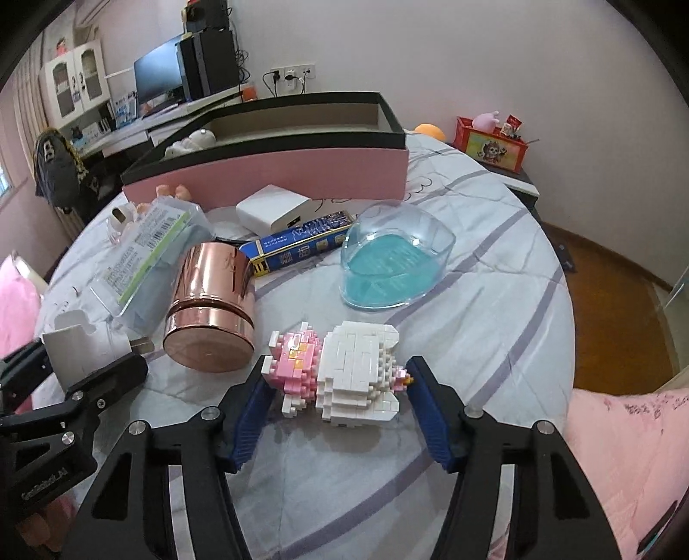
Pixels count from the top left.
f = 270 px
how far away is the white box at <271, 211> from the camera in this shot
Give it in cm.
17.5 cm

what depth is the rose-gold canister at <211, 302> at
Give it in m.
0.107 m

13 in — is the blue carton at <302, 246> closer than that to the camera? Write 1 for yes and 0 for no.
1

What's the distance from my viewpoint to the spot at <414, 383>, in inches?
3.9 in

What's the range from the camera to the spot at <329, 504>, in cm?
8.2 cm

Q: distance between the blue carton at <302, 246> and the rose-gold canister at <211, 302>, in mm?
74 mm

